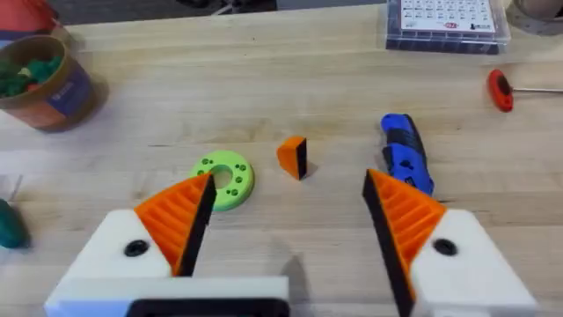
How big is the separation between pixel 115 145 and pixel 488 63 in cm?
62.9

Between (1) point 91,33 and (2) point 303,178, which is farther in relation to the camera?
(1) point 91,33

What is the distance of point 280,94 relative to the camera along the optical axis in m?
0.54

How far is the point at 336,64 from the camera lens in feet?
1.86

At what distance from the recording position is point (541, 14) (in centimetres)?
53.9

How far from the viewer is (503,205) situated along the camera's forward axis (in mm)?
416

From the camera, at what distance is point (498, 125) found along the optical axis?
1.561 feet

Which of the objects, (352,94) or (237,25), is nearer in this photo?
(352,94)

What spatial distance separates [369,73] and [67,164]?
515 mm

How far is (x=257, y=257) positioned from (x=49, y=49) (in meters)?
0.48

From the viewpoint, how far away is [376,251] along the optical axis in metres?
0.40

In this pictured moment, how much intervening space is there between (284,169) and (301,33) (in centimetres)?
29.6

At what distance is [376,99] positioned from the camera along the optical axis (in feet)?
1.70

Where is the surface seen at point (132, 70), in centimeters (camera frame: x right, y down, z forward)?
(-28.8, -15.6, 60.4)

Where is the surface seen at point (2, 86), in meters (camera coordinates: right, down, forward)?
(-0.425, -0.101, 0.481)

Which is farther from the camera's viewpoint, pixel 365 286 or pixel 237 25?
pixel 237 25

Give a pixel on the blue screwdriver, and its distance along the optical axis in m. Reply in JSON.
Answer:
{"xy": [405, 160], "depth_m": 0.421}

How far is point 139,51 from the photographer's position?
2.068ft
